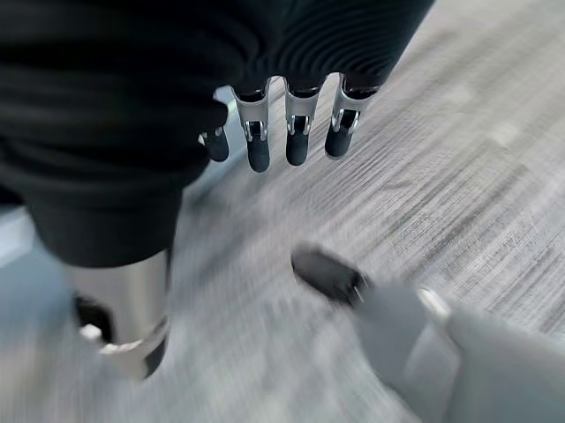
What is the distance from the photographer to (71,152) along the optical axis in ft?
0.157

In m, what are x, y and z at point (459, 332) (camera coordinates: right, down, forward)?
(0.112, 0.064, 0.163)

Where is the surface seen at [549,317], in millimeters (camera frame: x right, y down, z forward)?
(433, 144, 422)

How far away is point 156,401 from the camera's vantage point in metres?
0.443

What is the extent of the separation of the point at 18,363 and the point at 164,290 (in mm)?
618

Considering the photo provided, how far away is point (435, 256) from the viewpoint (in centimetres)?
46.3

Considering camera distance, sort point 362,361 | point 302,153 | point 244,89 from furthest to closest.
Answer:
1. point 362,361
2. point 302,153
3. point 244,89

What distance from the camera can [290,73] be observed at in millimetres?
79

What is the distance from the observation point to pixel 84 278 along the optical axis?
0.206 feet

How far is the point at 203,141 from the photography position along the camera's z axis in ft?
0.428

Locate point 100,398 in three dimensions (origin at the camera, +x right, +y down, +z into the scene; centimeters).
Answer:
(-27.3, 28.5, 45.3)

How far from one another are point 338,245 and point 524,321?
0.302 metres

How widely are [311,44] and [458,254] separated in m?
0.506

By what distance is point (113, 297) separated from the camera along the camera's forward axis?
6.8 cm

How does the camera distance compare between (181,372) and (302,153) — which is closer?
(302,153)

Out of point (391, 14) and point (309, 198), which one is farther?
point (309, 198)

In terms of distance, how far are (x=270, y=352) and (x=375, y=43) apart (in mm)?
449

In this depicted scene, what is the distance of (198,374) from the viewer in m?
0.446

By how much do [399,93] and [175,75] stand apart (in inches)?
23.80

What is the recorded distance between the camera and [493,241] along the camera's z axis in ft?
1.513

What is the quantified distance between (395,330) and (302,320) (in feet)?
0.846

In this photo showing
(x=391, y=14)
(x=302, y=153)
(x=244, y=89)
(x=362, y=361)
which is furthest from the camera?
(x=362, y=361)

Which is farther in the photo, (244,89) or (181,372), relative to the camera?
(181,372)
